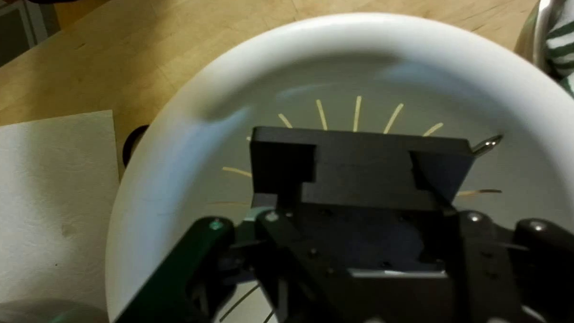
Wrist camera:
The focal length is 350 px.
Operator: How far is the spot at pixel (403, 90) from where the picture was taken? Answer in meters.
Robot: Around 0.196 m.
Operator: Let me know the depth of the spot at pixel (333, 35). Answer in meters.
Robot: Around 0.177 m.
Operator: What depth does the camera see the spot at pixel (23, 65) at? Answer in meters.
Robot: Around 0.390 m.
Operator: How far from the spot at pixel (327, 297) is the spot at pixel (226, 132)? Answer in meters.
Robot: Around 0.149 m.
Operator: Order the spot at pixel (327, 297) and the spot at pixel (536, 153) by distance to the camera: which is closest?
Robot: The spot at pixel (327, 297).
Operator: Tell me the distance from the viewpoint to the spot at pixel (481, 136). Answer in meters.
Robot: Around 0.194 m.
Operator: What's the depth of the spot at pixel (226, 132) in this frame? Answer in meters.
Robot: Around 0.211 m.
